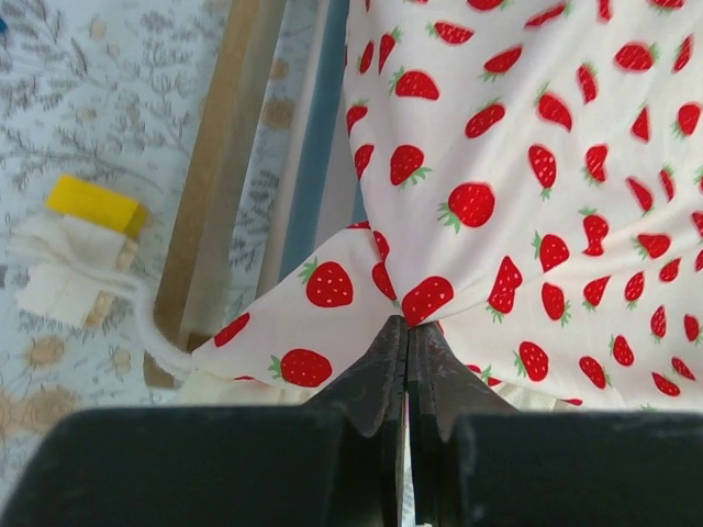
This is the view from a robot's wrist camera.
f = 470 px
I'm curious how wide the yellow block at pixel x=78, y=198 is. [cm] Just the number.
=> 2.4
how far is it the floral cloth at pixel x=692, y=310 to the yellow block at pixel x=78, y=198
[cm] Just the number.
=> 38.9
